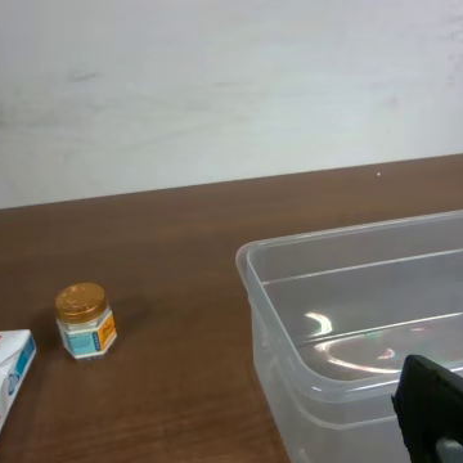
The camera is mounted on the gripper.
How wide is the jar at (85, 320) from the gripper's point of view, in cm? approximately 4.0 centimeters
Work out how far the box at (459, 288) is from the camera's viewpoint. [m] approximately 0.335 meters
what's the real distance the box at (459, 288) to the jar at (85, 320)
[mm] approximately 298 millimeters
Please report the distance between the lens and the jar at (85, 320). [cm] approximately 31.8 centimeters
